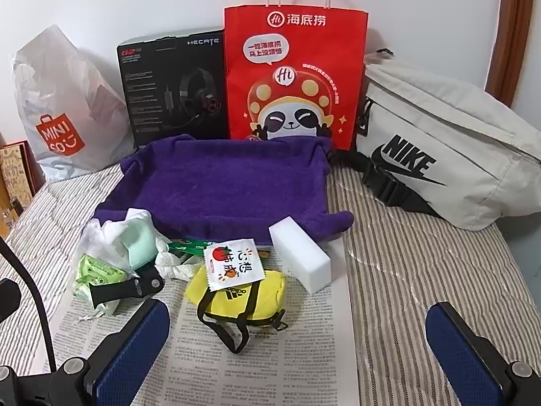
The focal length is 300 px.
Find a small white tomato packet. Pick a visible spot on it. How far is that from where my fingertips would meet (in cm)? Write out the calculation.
Where the fingertips would meet: pixel (301, 298), depth: about 12.9 cm
Small white tomato packet: pixel (232, 265), depth: about 32.9 cm
Ahead = object depth - fingertip depth = 32.9 - 12.9 = 20.0 cm
Right of the fingertips: about -7.5 cm
Down from the fingertips: about 1.9 cm
Straight-line distance = sqrt(ahead^2 + right^2 + down^2) = sqrt(20.0^2 + (-7.5)^2 + 1.9^2) = 21.4 cm
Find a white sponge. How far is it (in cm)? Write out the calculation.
Pixel: (299, 253)
Edge pixels: (269, 227), (327, 286)
Size in the image = sqrt((327 - 269)^2 + (286 - 227)^2) = 83 px
Actual size: about 9.4 cm
Distance from the camera = focal length * actual size / size in the image = 300 * 9.4 / 83 = 34.0 cm
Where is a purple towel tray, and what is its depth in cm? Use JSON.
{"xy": [223, 180], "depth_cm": 49.5}
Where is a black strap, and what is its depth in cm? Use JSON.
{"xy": [127, 289], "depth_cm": 30.4}
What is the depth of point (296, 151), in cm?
52.6
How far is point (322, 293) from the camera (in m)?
0.339
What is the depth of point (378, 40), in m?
0.514
